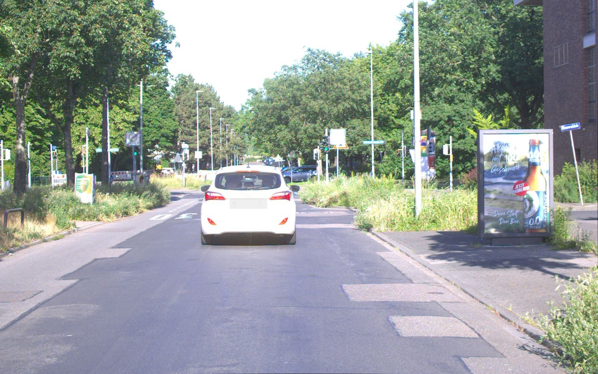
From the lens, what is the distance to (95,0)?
1239 inches

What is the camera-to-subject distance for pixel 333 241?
68.3ft

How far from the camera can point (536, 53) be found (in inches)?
2358

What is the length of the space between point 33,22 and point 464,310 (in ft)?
73.8

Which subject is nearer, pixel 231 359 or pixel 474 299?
pixel 231 359

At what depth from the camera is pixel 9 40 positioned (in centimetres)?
2560

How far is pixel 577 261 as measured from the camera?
1577cm

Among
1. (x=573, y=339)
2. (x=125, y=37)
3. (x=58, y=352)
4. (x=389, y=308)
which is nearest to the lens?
(x=573, y=339)

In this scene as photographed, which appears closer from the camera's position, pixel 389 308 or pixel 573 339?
pixel 573 339

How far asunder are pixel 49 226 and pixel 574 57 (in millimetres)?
29219

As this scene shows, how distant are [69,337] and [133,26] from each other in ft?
82.7

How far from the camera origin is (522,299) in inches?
472

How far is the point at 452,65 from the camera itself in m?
60.3

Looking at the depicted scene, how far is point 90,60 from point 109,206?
5875 millimetres

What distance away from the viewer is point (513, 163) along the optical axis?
60.7 feet

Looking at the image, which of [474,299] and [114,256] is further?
[114,256]

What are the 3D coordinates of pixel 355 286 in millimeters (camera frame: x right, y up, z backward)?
(733, -1274, -13269)

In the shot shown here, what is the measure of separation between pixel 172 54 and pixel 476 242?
27.0 meters

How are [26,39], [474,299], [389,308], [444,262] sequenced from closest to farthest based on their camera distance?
[389,308], [474,299], [444,262], [26,39]

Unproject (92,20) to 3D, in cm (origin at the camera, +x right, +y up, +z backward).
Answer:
(-593, 468, -3091)

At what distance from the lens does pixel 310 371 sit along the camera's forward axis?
7956mm

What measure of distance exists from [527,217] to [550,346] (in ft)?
30.9

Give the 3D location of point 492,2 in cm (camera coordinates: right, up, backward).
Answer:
(1166, 1066, -6359)
